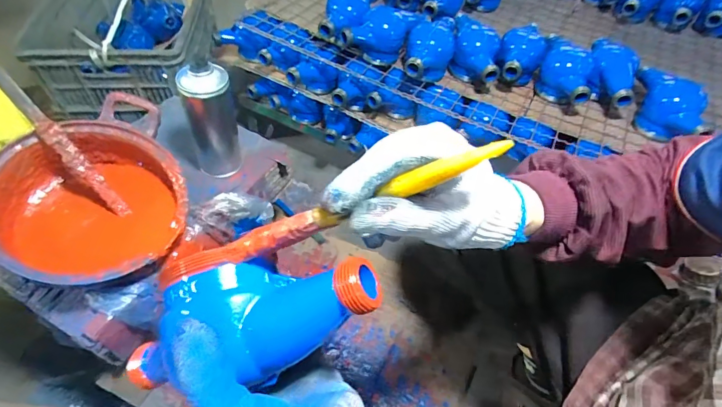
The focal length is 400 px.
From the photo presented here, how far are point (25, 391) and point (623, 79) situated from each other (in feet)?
3.822

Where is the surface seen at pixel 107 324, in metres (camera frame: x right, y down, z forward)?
(-0.291, 0.138, 0.458)

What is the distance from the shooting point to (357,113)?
2.656ft

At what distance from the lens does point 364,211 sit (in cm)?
21.5

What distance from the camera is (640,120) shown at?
2.339ft

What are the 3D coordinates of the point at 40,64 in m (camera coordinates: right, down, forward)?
(-0.638, -0.277, 0.796)

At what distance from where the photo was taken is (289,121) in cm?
91.5

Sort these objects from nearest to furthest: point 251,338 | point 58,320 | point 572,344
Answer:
1. point 251,338
2. point 572,344
3. point 58,320

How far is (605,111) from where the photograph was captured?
2.476ft

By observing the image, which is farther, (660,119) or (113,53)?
(113,53)

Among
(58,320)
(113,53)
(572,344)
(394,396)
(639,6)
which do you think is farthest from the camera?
(639,6)

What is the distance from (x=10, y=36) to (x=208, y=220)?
4.623 feet

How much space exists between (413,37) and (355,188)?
58.7cm

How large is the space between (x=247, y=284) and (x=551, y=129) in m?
0.633

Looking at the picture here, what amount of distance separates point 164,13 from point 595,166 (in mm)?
1018

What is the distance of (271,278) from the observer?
257 millimetres

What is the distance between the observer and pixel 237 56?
86.8 centimetres

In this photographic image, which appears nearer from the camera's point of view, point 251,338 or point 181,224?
point 251,338

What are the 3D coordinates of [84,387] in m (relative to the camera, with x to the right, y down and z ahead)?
(-0.441, 0.293, 0.636)

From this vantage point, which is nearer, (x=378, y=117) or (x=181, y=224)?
(x=181, y=224)

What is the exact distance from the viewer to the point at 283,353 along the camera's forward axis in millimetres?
239

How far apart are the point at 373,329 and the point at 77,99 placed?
0.797 metres

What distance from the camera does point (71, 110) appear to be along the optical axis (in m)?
0.879
